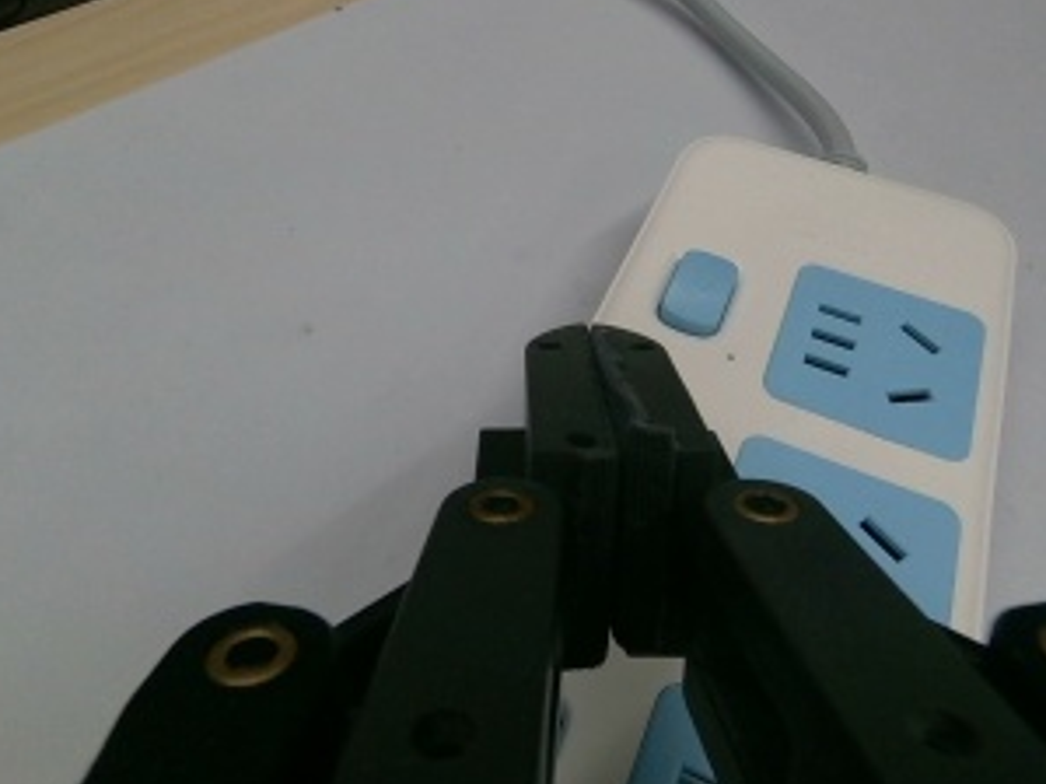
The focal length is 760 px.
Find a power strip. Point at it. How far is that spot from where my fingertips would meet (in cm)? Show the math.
Where the fingertips would meet: at (604, 428), depth ~ 11.2 cm
Power strip: at (823, 425), depth ~ 12.7 cm
Ahead = object depth - fingertip depth = 12.7 - 11.2 = 1.5 cm
Right of the fingertips ~ 3.8 cm
Down from the fingertips ~ 0.0 cm
Distance = sqrt(ahead**2 + right**2 + down**2) = sqrt(1.5**2 + 3.8**2 + 0.0**2) = 4.1 cm
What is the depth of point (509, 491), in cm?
7.5
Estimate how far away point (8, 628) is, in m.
0.13
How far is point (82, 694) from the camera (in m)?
0.13
